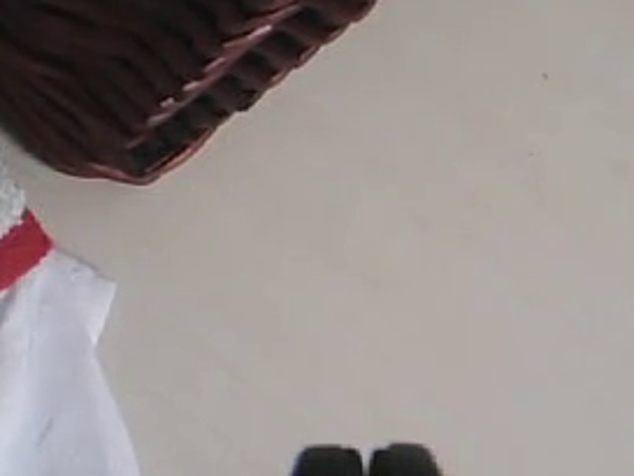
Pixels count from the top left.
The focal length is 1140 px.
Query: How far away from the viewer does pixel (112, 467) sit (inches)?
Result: 12.5 in from the camera.
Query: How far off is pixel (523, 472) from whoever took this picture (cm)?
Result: The camera is 37.6 cm from pixel (523, 472).
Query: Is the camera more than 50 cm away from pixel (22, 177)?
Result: no
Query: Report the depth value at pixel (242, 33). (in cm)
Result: 23.9 cm from the camera.
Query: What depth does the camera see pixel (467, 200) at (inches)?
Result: I'd estimate 15.5 in.
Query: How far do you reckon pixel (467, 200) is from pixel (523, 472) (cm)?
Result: I get 9.3 cm.
